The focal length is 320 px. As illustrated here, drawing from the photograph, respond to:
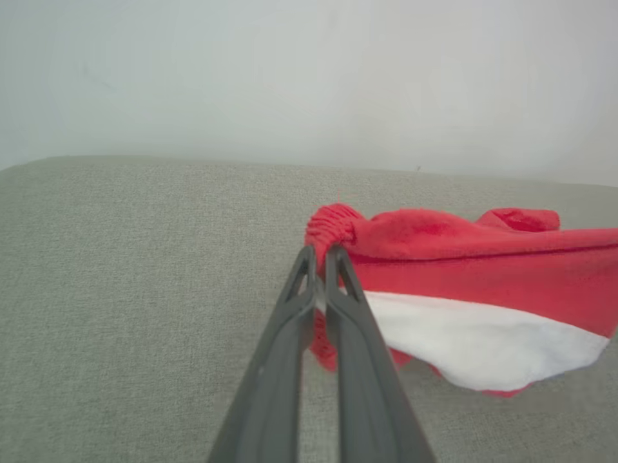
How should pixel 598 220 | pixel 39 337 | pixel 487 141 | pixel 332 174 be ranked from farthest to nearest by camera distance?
pixel 487 141 > pixel 598 220 > pixel 332 174 > pixel 39 337

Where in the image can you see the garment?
(484, 276)

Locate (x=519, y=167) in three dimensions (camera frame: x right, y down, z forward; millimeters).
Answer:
(459, -141, 668)

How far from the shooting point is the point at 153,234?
273 mm

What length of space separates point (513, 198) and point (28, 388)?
0.527 m

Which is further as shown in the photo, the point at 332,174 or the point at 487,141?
the point at 487,141

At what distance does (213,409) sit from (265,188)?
0.707 ft

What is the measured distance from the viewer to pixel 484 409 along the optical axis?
0.704 ft

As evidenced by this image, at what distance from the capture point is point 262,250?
27.6cm

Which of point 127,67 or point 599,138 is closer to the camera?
point 127,67

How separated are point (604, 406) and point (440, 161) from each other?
47.8 cm

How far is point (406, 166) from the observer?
2.018ft

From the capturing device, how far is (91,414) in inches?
7.09

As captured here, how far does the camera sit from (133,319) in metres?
0.220

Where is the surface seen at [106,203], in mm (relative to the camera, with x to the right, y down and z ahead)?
(-189, -26, 293)

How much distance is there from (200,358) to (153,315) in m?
0.048

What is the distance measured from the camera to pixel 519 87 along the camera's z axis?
0.525 meters

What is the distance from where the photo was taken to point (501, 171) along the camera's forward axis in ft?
2.179
